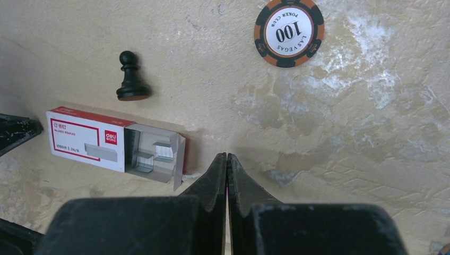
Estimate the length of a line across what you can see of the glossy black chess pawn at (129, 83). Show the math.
Physical span ≈ 3.2 cm
Edges: (119, 56), (136, 100)
Span in pixels = √((136 - 119)² + (100 - 56)²) = 47 px
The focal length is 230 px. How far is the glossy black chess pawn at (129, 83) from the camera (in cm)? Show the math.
Distance = focal length × physical span / span in pixels = 230 × 3.2 / 47 = 15.7 cm
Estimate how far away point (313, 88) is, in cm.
14.1
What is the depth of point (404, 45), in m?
0.124
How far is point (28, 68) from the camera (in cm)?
18.4
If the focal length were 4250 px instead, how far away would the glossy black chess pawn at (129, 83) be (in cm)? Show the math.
Distance = focal length × physical span / span in pixels = 4250 × 3.2 / 47 = 289.4 cm
